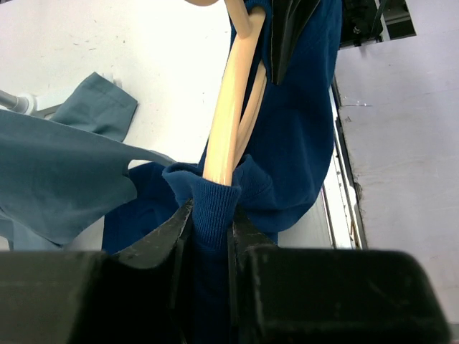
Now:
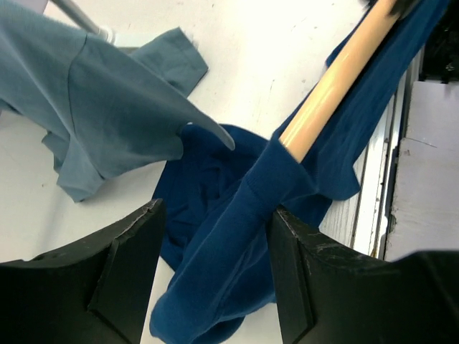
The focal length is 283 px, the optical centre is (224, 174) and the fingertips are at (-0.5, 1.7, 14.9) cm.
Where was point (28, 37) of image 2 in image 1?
out of view
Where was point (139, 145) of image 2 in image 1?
[84, 198]
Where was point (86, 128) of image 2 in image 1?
[13, 202]
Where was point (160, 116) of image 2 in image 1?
[97, 164]
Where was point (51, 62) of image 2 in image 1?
out of view
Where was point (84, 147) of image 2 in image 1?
[22, 221]
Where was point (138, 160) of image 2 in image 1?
[90, 214]
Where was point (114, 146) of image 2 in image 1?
[55, 209]
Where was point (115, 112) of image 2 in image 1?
[41, 174]
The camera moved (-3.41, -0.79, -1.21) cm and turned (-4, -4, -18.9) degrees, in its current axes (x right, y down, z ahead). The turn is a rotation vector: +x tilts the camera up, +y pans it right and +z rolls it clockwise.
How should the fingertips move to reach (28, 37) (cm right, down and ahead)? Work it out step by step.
In image 1: out of view, so can't triangulate
Depth ≈ 18.9 cm
Right of the camera ≈ -13.3 cm
Down from the camera ≈ -9.3 cm
Offset = (right, down, depth) − fingertips = (-13.3, -9.3, 18.9) − (-0.5, 1.7, 14.9) = (-12.8, -11.0, 4.0) cm
If I closed now, would that point be between the fingertips? no
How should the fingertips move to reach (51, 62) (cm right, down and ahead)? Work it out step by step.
In image 1: out of view, so can't triangulate
Depth ≈ 21.3 cm
Right of the camera ≈ -13.2 cm
Down from the camera ≈ -8.6 cm
Offset = (right, down, depth) − fingertips = (-13.2, -8.6, 21.3) − (-0.5, 1.7, 14.9) = (-12.7, -10.3, 6.4) cm
If I closed now, would that point be between the fingertips? no
